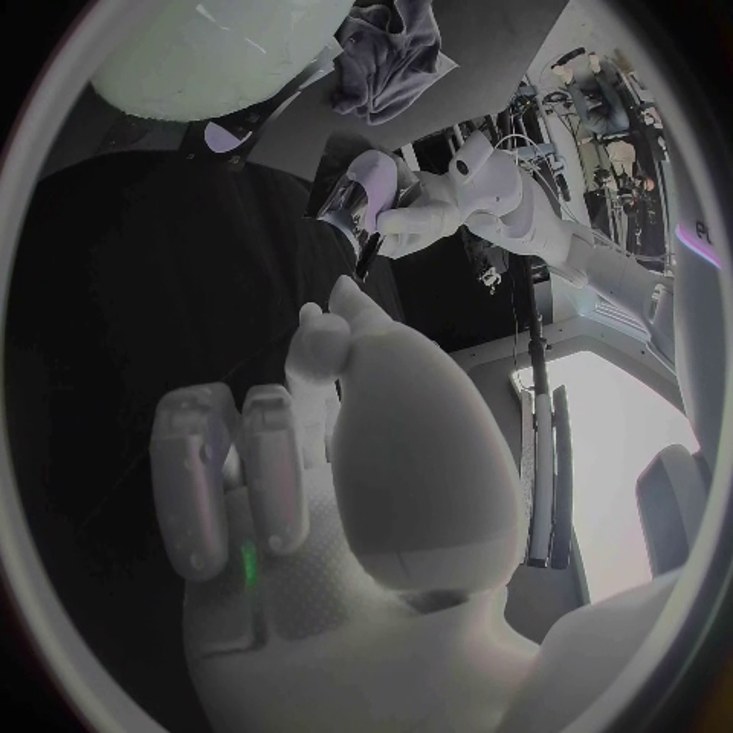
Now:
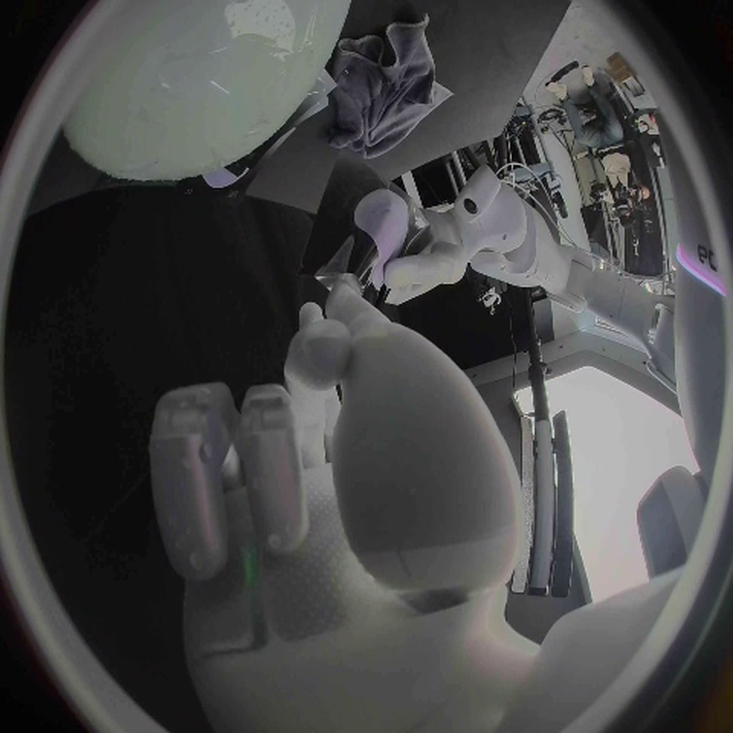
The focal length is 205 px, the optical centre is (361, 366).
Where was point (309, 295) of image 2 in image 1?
[308, 270]
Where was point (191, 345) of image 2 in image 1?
[191, 317]
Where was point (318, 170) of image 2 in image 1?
[320, 137]
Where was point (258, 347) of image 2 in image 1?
[258, 319]
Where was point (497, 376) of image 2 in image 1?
[496, 356]
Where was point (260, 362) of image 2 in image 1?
[260, 334]
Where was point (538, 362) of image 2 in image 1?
[538, 338]
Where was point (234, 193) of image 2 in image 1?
[236, 158]
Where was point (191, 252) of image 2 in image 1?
[190, 224]
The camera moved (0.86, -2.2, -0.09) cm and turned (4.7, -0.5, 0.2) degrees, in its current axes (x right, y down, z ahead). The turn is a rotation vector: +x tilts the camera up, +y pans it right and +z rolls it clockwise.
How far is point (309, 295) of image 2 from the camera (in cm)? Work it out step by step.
Match in image 1: (308, 270)
Lens distortion: too large to triangulate
Depth ≈ 99.7 cm
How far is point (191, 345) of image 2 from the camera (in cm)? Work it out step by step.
Match in image 1: (191, 317)
Lens distortion: too large to triangulate
Depth ≈ 43.6 cm
